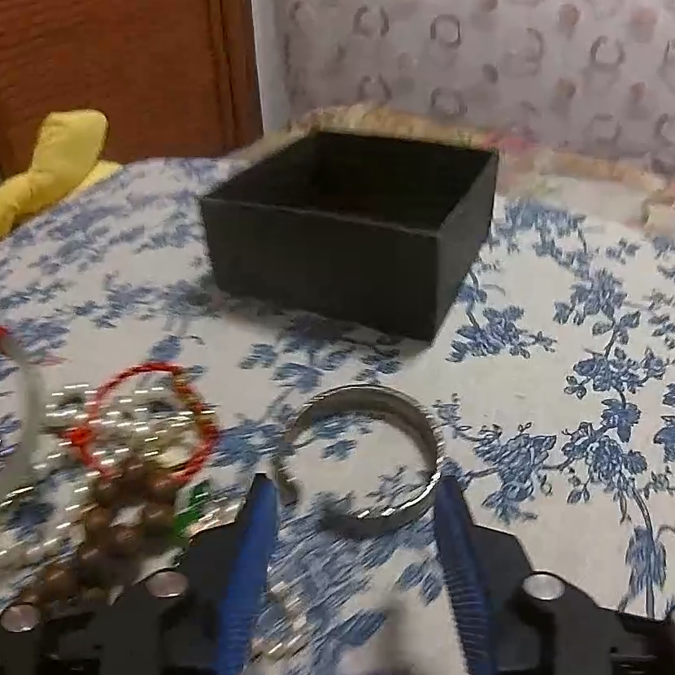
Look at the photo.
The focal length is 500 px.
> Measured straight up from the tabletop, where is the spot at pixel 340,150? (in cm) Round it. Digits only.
4
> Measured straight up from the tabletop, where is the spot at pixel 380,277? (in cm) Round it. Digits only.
3
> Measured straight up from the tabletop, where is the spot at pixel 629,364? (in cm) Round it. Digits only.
0
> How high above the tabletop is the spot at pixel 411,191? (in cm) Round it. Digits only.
2
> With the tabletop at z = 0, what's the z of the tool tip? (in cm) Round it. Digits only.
4
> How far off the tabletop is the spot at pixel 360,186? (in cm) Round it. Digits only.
2
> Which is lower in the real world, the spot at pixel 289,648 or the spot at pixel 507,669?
spot at pixel 289,648
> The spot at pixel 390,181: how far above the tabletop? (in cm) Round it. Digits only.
3
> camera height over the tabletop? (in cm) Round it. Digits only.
15
